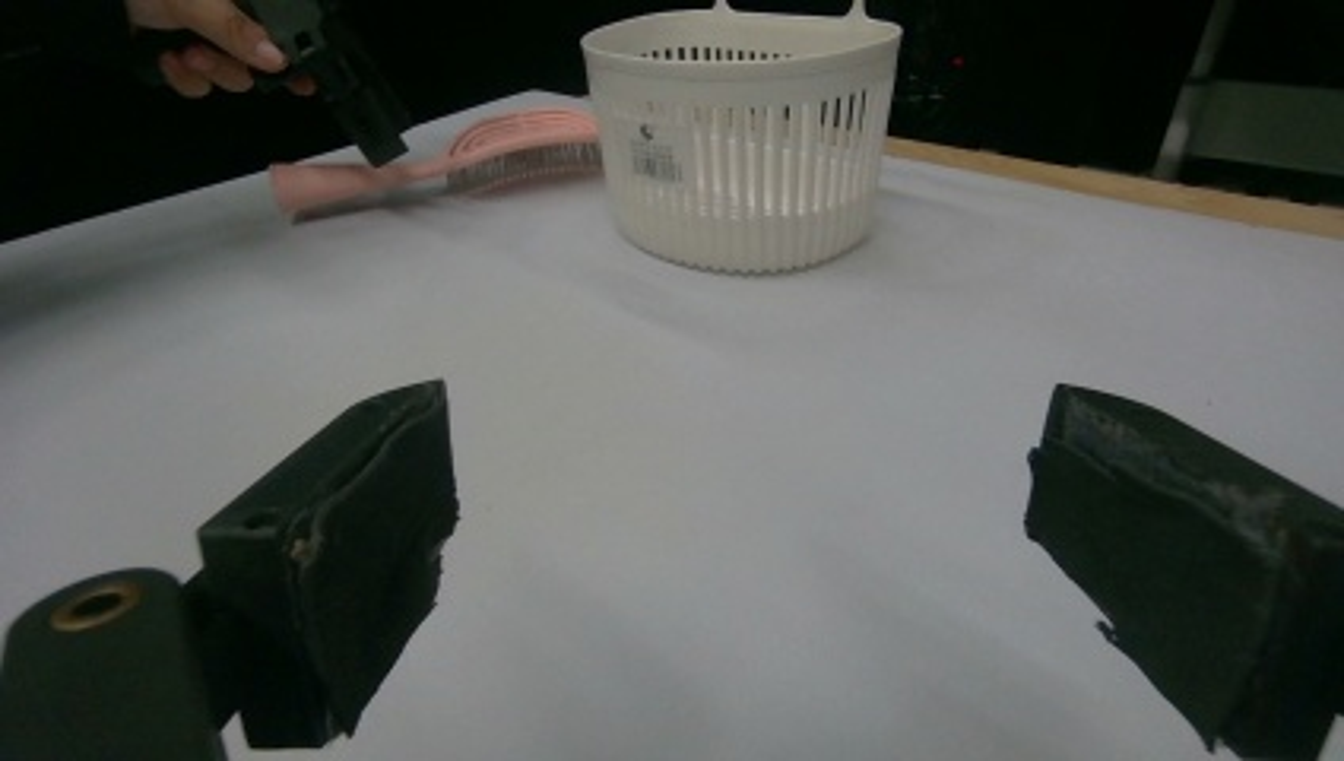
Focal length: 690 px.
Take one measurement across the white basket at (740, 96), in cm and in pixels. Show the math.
Real size ~ 13.8 cm
Opposite edges: (600, 136), (885, 136)
Apparent size = 885 - 600 = 285 px
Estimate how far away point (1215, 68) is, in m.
1.35
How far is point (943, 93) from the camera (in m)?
1.89
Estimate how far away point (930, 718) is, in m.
0.16
